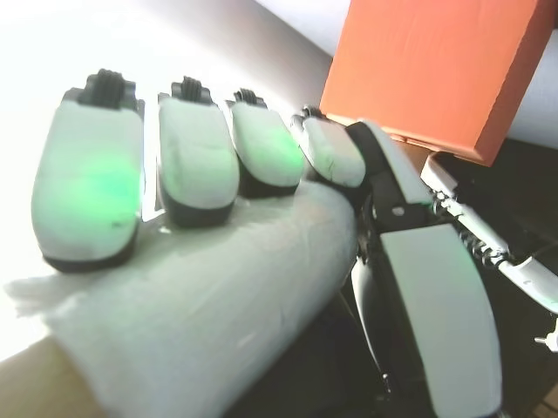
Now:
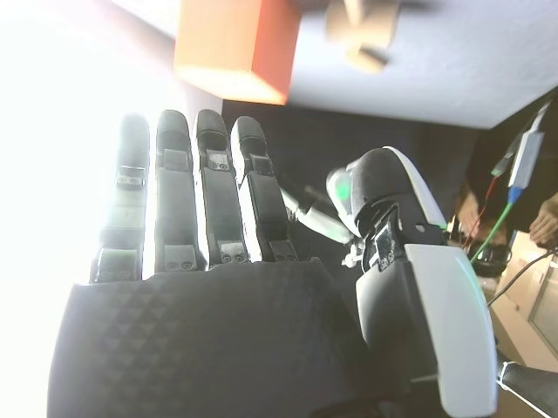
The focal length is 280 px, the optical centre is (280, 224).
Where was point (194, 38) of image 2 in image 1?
[355, 78]
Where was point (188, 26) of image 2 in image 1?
[346, 53]
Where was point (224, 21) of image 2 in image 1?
[429, 48]
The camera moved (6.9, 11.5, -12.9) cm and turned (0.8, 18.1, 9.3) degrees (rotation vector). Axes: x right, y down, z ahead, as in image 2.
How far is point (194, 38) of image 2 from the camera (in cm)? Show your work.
In image 1: (355, 78)
Lens distortion: too large to triangulate
Depth ~ 27.9 cm
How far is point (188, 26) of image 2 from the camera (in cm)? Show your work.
In image 1: (346, 53)
Lens distortion: too large to triangulate
Depth ~ 27.9 cm
